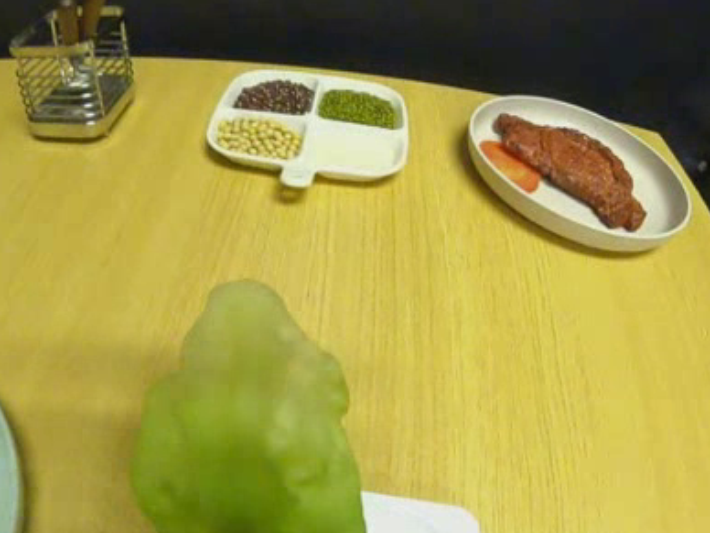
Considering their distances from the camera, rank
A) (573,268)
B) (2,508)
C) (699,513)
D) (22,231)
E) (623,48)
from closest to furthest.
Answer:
(2,508)
(699,513)
(22,231)
(573,268)
(623,48)

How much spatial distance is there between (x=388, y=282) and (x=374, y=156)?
5.60 inches

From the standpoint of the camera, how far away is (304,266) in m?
0.391

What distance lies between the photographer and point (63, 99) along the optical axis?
1.461 ft

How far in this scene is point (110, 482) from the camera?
257 millimetres

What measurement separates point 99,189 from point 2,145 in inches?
5.41

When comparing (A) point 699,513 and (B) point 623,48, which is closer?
(A) point 699,513

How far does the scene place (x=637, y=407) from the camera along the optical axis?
338mm

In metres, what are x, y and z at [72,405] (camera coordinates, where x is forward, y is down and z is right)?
(0.284, 0.084, -0.148)

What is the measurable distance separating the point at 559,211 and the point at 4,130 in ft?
1.602

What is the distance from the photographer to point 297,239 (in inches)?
16.18

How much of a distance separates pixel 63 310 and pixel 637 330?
381mm

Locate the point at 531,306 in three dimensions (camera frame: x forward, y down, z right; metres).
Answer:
(0.391, 0.028, 0.119)

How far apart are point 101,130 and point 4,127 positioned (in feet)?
0.379

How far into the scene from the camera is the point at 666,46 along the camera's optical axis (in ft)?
2.176

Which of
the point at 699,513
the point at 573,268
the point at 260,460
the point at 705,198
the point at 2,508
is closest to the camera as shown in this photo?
the point at 260,460

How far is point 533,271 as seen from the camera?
41.8cm

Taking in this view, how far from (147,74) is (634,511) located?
0.626 meters

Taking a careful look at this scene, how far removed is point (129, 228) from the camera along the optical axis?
397 millimetres

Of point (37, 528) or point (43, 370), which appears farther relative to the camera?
point (43, 370)

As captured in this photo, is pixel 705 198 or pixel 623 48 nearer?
pixel 623 48

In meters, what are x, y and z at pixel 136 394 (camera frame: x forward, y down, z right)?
(0.297, 0.078, -0.115)

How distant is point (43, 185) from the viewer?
0.423 m
